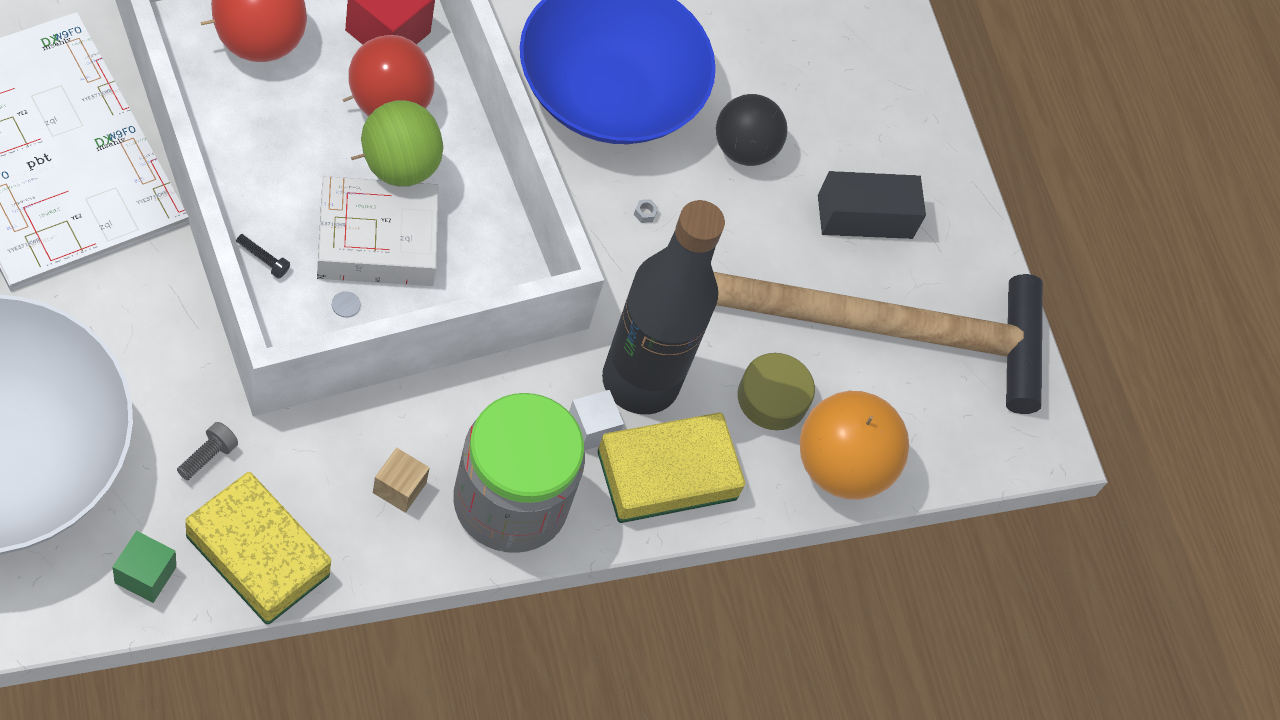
(1) How much larger is the depth of the spot at pixel (1031, 35) than that of the bowl at (618, 66)?
Solution: 1.28 m
(2) Any idea how far the spot at pixel (584, 251) is from the bowl at (618, 66)?
Solution: 0.23 m
(3) Does the spot at pixel (637, 578) appear deeper in the image than the sponge at (670, 467)? Reply YES or NO.
Solution: YES
(4) What's the depth to the spot at pixel (263, 445)?
Solution: 1.49 m
